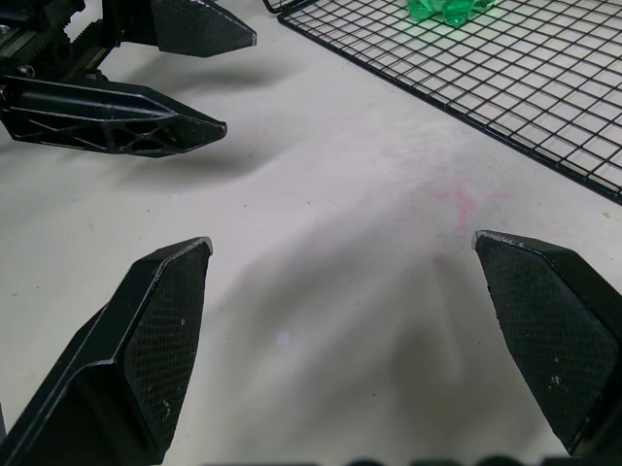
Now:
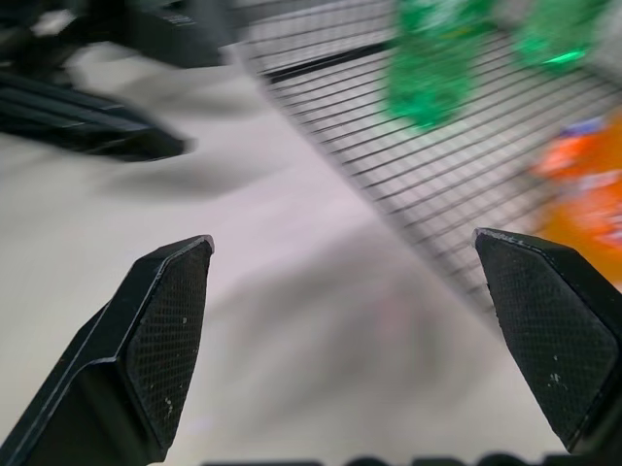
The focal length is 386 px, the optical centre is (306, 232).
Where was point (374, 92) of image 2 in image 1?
[391, 3]
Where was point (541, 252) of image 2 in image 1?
on the gripper
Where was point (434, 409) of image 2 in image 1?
hidden
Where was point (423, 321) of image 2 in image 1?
[506, 203]
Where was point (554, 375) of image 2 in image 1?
on the gripper
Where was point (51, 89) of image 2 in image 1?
moved
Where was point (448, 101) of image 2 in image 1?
out of view
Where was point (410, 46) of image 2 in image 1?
out of view
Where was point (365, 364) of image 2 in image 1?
[451, 256]
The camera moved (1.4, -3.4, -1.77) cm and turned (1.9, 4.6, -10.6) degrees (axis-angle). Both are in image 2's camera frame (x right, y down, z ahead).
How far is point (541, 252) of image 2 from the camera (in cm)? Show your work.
In image 1: it moves with the camera, so can't triangulate
Depth by eye ≈ 7.5 cm
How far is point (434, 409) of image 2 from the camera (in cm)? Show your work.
In image 1: hidden, so can't triangulate
Depth by eye ≈ 15.0 cm
